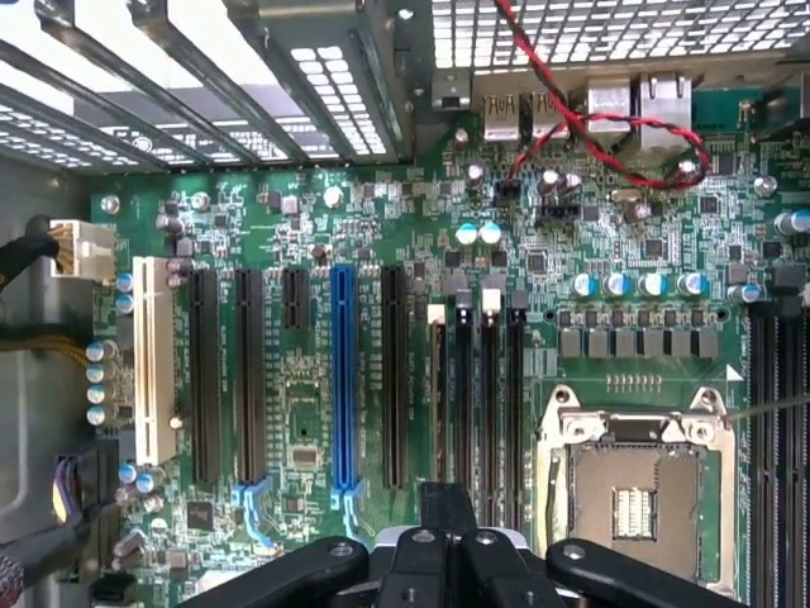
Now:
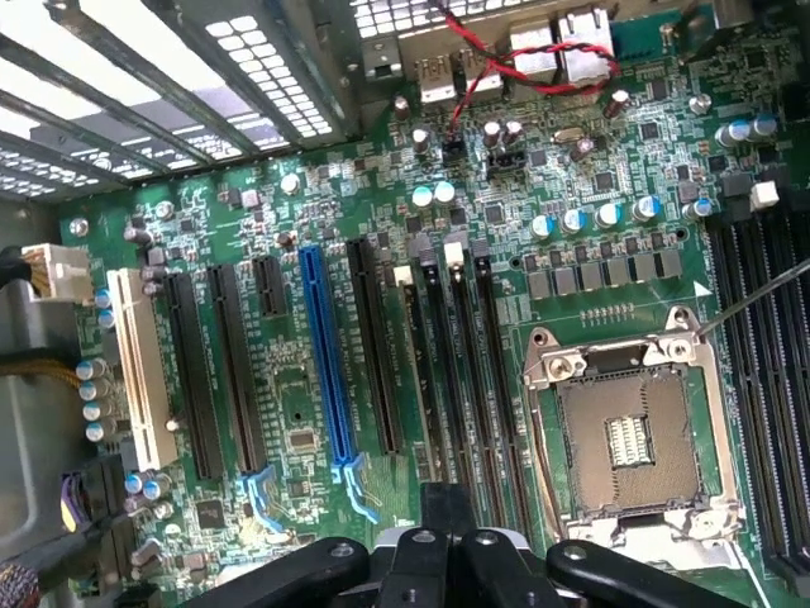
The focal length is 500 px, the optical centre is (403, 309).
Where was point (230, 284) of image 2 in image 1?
[257, 289]
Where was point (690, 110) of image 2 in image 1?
[753, 191]
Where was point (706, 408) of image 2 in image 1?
[718, 494]
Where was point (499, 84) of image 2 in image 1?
[565, 133]
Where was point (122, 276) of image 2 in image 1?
[147, 265]
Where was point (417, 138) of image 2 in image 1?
[472, 174]
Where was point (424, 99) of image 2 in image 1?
[486, 136]
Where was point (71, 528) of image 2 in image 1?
[61, 517]
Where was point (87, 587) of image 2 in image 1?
[68, 575]
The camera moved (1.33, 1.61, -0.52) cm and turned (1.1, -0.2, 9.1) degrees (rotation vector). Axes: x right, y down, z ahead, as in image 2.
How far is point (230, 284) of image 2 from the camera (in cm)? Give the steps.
In image 1: (257, 289)
Lens distortion: small
With the camera's turn undone = (257, 289) rotated by (-1.1, 0.2, -9.1) degrees = (258, 322)
Parallax in y = 322 - 284 = 38 px
Pixels from centre = 322 - 309 = 13 px
Depth = (focal length * move down - pixels from centre * move ahead) / parallax = (500 * 1.61 - 13 * (-0.52)) / 38 = (805 - (-6.76)) / 38 = 811.76 / 38 = 21.4 cm
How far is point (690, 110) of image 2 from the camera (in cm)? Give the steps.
In image 1: (753, 191)
Lens distortion: small
With the camera's turn undone = (753, 191) rotated by (-1.1, 0.2, -9.1) degrees = (731, 147)
Parallax in x = 731 - 690 = 41 px
Pixels from centre = 731 - 403 = 328 px
Depth = (focal length * move right - pixels from centre * move ahead) / parallax = (500 * 1.33 - 328 * (-0.52)) / 41 = (665 - (-170.56)) / 41 = 835.56 / 41 = 20.4 cm
